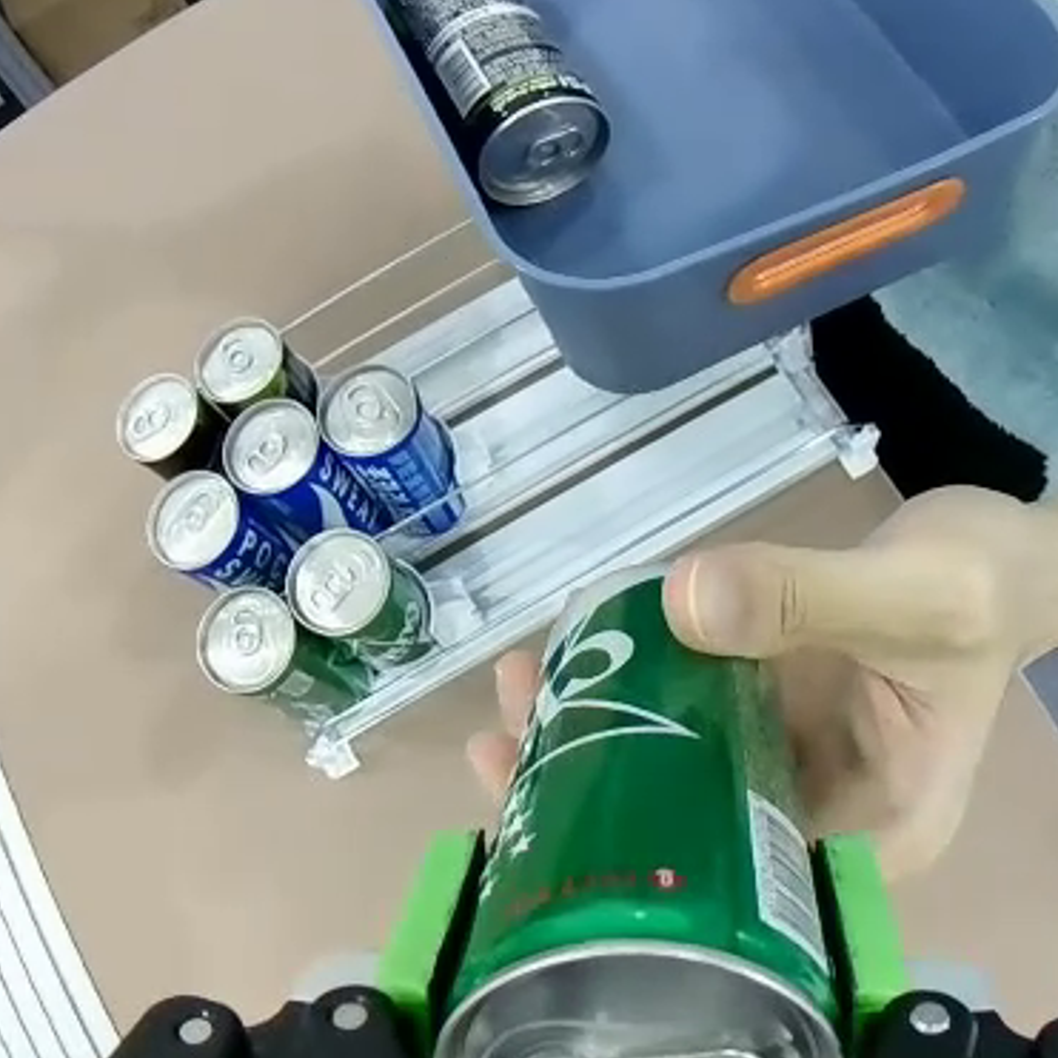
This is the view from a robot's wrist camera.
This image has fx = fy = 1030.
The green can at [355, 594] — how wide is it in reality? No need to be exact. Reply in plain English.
Roughly 4 cm.

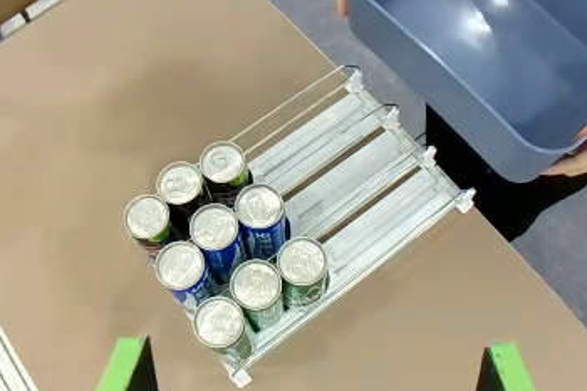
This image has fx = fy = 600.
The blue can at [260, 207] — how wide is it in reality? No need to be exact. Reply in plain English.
Roughly 4 cm.

